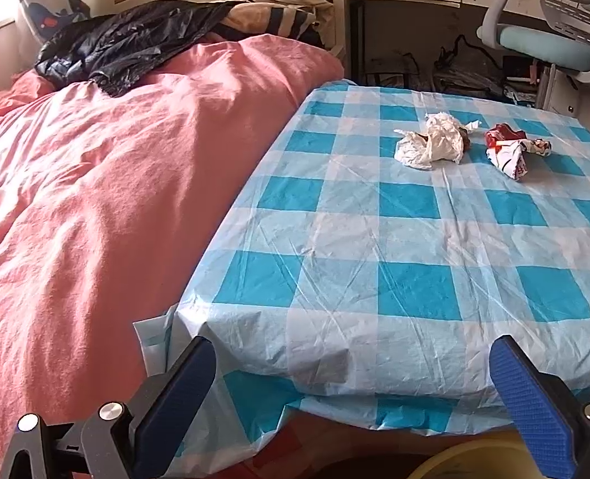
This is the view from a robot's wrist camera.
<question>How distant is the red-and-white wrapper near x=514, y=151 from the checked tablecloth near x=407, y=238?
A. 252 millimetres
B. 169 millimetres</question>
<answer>B. 169 millimetres</answer>
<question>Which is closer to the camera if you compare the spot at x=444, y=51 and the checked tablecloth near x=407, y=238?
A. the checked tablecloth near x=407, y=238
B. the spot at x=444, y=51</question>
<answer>A. the checked tablecloth near x=407, y=238</answer>
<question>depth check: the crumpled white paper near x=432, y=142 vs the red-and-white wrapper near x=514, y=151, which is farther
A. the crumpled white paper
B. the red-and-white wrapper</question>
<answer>A. the crumpled white paper</answer>
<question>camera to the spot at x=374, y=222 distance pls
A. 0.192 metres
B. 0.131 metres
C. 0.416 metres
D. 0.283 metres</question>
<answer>D. 0.283 metres</answer>
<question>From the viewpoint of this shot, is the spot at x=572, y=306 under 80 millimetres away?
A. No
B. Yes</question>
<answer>A. No</answer>
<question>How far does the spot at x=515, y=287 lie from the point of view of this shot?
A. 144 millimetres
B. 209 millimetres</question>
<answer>B. 209 millimetres</answer>
